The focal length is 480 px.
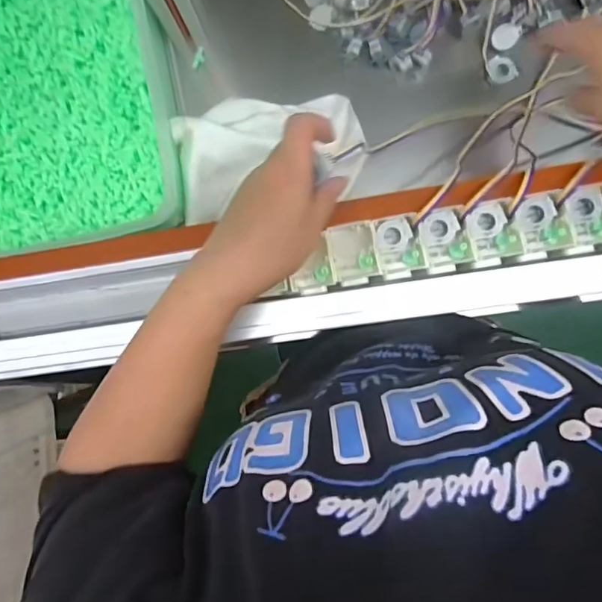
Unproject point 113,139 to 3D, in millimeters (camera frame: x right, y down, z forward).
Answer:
(-195, -168, 472)

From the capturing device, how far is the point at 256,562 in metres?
0.209

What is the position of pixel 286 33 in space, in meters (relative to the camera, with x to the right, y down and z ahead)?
(-0.021, -0.376, 0.648)

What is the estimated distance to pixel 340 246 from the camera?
1.243 ft

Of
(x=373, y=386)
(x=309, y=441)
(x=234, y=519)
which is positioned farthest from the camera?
(x=373, y=386)

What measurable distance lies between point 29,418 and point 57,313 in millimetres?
151

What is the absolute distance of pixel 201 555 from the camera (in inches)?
8.91

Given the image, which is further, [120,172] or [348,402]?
[120,172]

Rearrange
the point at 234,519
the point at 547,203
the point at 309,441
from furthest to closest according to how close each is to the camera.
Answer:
the point at 547,203 → the point at 309,441 → the point at 234,519

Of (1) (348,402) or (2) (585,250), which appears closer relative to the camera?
(1) (348,402)

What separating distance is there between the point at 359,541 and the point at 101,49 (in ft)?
1.640

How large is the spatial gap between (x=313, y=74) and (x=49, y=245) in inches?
17.15

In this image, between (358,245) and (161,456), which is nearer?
(161,456)

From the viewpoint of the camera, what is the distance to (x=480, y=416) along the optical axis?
0.250 metres

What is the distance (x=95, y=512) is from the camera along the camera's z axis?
0.255 meters

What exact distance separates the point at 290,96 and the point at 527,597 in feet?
2.114

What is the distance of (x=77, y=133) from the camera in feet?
1.560

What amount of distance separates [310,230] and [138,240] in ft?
1.449

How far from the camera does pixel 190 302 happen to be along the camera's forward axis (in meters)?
0.297

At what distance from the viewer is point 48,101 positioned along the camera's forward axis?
48.7 centimetres

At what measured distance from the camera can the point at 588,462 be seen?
222 mm

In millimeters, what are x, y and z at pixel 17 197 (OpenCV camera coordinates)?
(-311, -114, 492)

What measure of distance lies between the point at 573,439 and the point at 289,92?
0.594 meters
